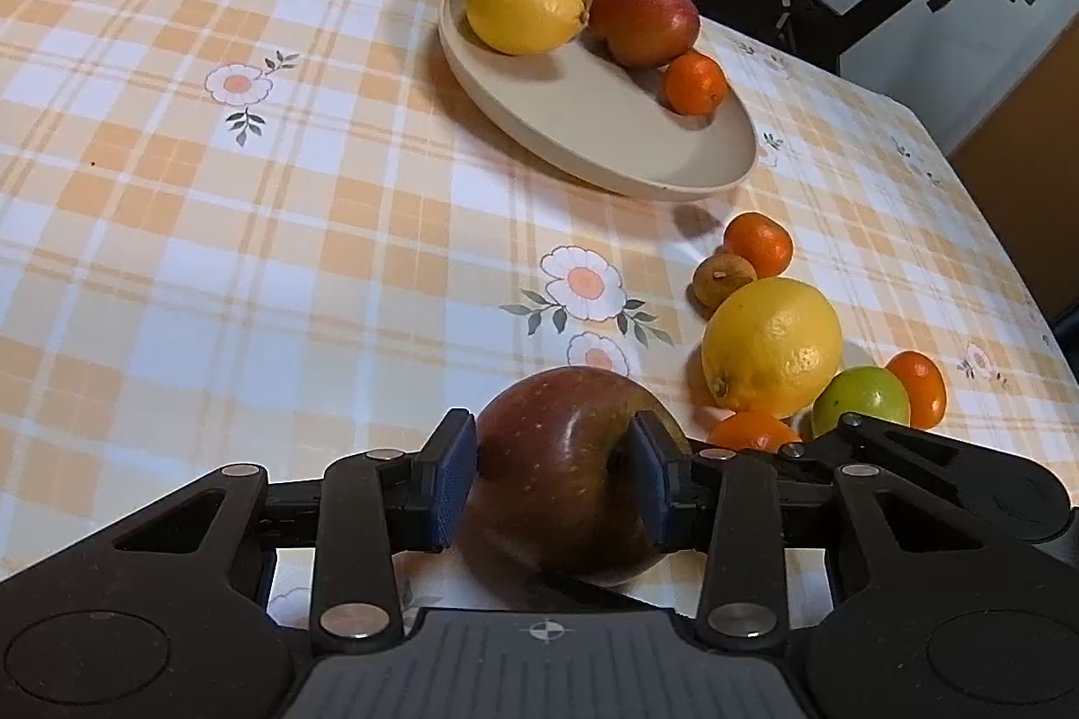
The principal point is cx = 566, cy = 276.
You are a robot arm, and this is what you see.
**Relative to the camera, what is the 3D location of the tangerine? Give three values in millimetres along the axes x right, y down, z forward.**
89, -112, 377

**If the camera's axes are x right, y down, z forward, what are the coordinates of the dark red apple relative to the camera, in millimetres?**
4, 44, 144

**What is the 3D position of the loose lemon relative to the camera, given as x, y, z in millimetres with axes x right, y down, z forward?**
85, 28, 237

